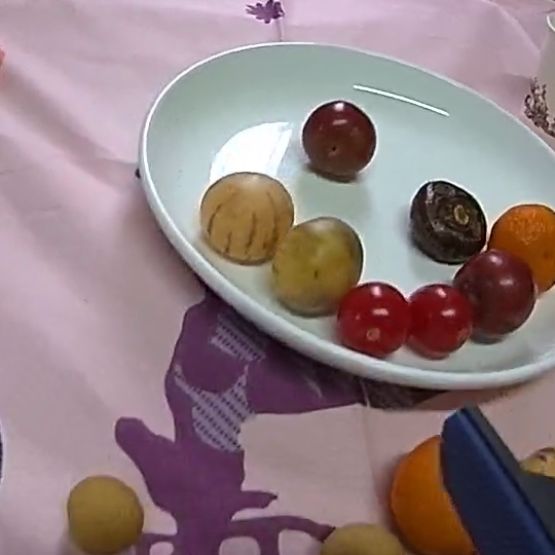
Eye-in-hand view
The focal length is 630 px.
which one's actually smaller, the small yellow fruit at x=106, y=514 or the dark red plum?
The small yellow fruit.
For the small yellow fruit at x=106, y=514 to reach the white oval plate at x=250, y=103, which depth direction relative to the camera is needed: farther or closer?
Farther.
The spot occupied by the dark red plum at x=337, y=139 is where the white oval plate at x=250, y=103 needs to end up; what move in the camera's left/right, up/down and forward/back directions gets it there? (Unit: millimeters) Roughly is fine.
Right by 45 mm, down by 27 mm and back by 37 mm.
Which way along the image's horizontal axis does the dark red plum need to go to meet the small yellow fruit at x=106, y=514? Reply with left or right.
Left.
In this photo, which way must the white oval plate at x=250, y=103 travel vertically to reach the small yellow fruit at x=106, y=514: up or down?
Down.
